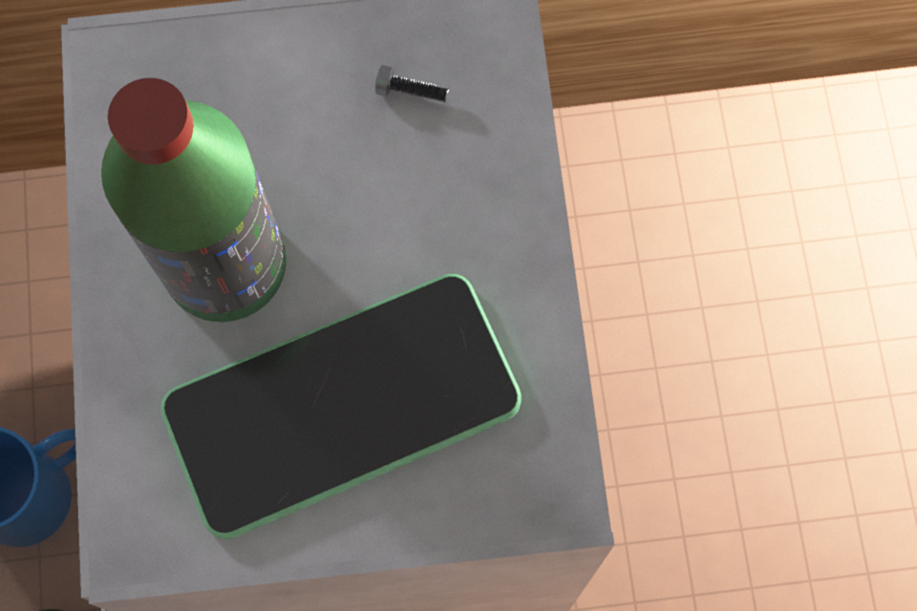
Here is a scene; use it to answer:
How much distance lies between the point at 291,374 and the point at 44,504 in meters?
0.596

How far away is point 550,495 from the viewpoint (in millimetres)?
686

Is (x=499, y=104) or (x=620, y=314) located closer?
(x=499, y=104)

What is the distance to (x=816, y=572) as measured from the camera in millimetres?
1259

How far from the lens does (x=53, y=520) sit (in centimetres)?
125.4

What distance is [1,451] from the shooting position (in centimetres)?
127.0

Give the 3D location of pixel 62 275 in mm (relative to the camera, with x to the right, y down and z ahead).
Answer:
(-361, -27, 1343)

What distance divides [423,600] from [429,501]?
0.537 feet

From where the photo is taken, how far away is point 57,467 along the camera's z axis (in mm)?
1263

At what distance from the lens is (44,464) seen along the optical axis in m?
1.214

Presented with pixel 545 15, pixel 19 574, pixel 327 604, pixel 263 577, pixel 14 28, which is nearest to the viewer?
pixel 263 577

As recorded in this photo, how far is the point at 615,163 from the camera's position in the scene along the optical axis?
1.369 m

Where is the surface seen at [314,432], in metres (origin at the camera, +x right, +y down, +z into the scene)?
(-0.067, 0.059, 0.688)

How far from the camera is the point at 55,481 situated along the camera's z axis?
4.061 ft

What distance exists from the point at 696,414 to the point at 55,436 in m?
0.548

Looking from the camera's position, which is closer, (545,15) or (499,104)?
(499,104)

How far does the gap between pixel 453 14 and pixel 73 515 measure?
0.702 m
